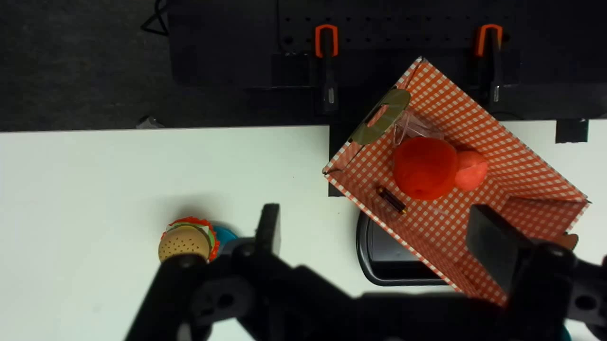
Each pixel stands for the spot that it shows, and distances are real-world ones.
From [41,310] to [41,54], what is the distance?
1.023m

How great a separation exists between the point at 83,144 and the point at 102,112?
33.38 inches

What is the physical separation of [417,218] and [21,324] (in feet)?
2.039

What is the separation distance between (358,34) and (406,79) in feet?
0.296

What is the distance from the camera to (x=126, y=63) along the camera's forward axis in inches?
47.35

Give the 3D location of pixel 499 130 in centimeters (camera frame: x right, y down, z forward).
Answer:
(22.6, -4.9, 40.6)

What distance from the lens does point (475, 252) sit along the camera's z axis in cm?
15.2

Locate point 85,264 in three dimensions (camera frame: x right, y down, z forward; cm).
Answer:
(-33.3, 14.0, 52.8)

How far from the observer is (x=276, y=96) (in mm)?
1234

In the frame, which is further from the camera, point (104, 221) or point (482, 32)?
point (104, 221)

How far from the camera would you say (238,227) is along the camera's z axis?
52.8cm

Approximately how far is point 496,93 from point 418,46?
113 mm

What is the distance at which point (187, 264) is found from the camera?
10.6 centimetres

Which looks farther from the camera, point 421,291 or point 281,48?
point 421,291

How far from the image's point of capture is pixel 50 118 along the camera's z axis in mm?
1227

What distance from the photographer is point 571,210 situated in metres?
0.410

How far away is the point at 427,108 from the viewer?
0.461m

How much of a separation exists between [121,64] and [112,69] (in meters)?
0.039

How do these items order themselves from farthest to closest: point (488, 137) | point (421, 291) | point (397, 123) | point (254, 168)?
point (421, 291), point (254, 168), point (397, 123), point (488, 137)

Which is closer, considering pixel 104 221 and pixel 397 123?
pixel 397 123

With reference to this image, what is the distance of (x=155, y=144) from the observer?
0.505 metres

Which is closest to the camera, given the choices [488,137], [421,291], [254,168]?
[488,137]

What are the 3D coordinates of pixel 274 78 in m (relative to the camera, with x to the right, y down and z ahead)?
(-0.041, -0.124, 0.458)
